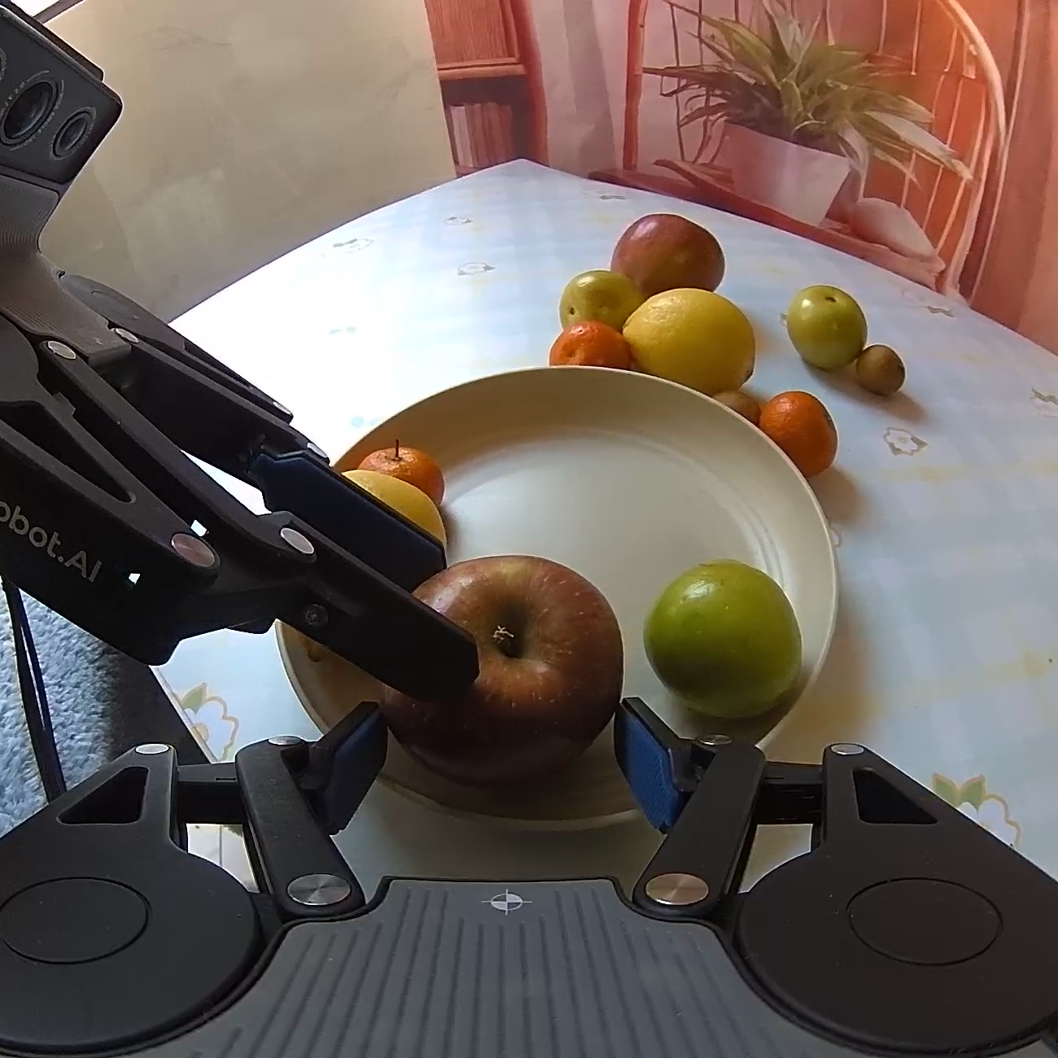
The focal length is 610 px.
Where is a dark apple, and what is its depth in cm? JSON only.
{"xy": [548, 688], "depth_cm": 12.7}
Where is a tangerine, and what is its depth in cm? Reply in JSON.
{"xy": [796, 420], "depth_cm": 22.6}
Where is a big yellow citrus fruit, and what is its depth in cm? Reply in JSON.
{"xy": [688, 336], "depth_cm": 25.2}
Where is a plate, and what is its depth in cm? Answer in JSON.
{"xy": [629, 479], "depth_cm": 24.8}
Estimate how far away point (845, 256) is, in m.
0.394
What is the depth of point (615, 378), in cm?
25.7
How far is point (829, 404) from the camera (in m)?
0.276
